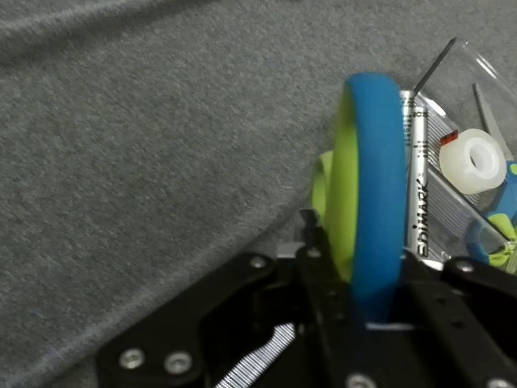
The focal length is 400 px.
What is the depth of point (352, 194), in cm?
11.5
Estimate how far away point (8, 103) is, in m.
0.23
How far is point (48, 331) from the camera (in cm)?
21.1
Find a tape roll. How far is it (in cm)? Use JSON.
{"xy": [472, 161], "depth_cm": 33.0}
